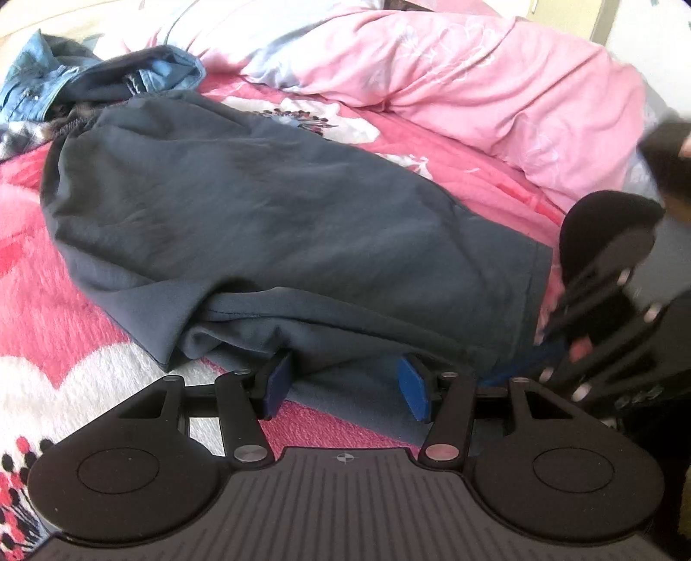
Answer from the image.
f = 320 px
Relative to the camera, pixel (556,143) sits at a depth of 347 mm.
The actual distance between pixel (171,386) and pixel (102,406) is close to 80 mm.
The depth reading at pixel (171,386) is 85 mm.
